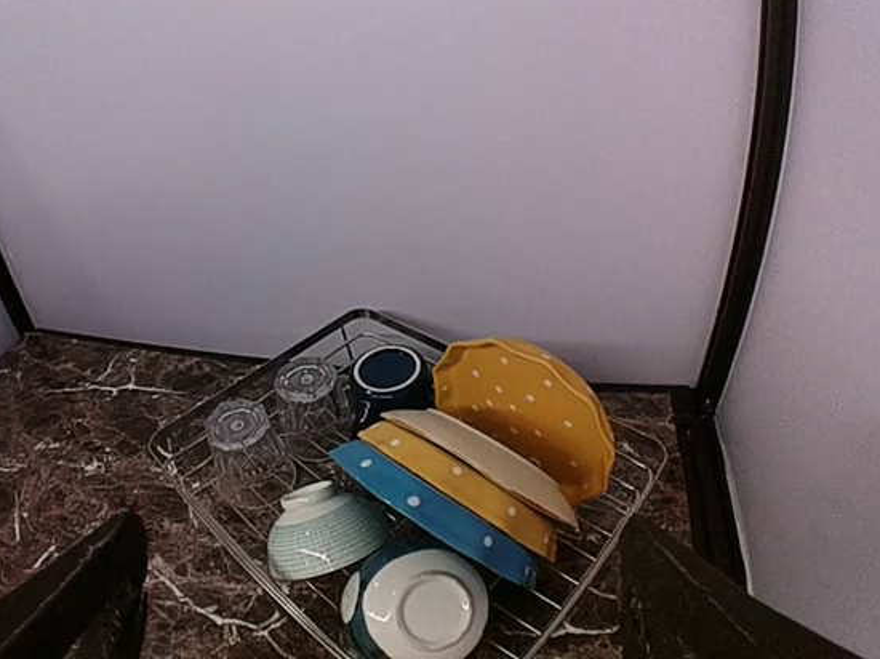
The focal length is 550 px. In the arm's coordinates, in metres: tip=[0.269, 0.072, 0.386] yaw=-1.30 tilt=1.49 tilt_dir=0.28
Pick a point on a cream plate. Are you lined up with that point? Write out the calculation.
Cream plate: at (482, 451)
Going straight down, the gripper lands: below the picture
Error right in the picture: about 0.050 m
Error up in the picture: about 0.200 m
Picture right, in the arm's axes = (cos(yaw), sin(yaw)) = (cos(-1.30), sin(-1.30)) = (0.267, -0.964)
Picture up, in the arm's axes = (-sin(yaw), cos(yaw)) = (0.964, 0.267)
Move = error right * picture right + error up * picture up = 0.050 * (0.267, -0.964) + 0.200 * (0.964, 0.267) = (0.206, 0.005) m
Target = tip + move = (0.269, 0.072) + (0.206, 0.005) = (0.475, 0.077) m
Distance to move = sqrt(0.206^2 + 0.005^2) = 0.206 m
Lined up (within 0.02 m)? 0.206 >= 0.02, so no
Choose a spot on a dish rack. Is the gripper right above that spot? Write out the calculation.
Dish rack: at (528, 618)
Going straight down, the gripper lands: below the picture
Error right in the picture: about 0.091 m
Error up in the picture: about 0.143 m
Picture right, in the arm's axes = (cos(yaw), sin(yaw)) = (cos(-1.30), sin(-1.30)) = (0.267, -0.964)
Picture up, in the arm's axes = (-sin(yaw), cos(yaw)) = (0.964, 0.267)
Move = error right * picture right + error up * picture up = 0.091 * (0.267, -0.964) + 0.143 * (0.964, 0.267) = (0.162, -0.050) m
Target = tip + move = (0.269, 0.072) + (0.162, -0.050) = (0.431, 0.022) m
Distance to move = sqrt(0.162^2 + (-0.050)^2) = 0.170 m
Lined up (within 0.02 m)? 0.170 >= 0.02, so no
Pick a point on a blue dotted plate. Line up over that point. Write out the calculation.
Blue dotted plate: at (389, 482)
Going straight down, the gripper lands: below the picture
Error right in the picture: about -0.015 m
Error up in the picture: about 0.174 m
Picture right, in the arm's axes = (cos(yaw), sin(yaw)) = (cos(-1.30), sin(-1.30)) = (0.267, -0.964)
Picture up, in the arm's axes = (-sin(yaw), cos(yaw)) = (0.964, 0.267)
Move = error right * picture right + error up * picture up = -0.015 * (0.267, -0.964) + 0.174 * (0.964, 0.267) = (0.164, 0.061) m
Target = tip + move = (0.269, 0.072) + (0.164, 0.061) = (0.433, 0.133) m
Distance to move = sqrt(0.164^2 + 0.061^2) = 0.175 m
Already lined up (within 0.02 m)? 0.175 >= 0.02, so no
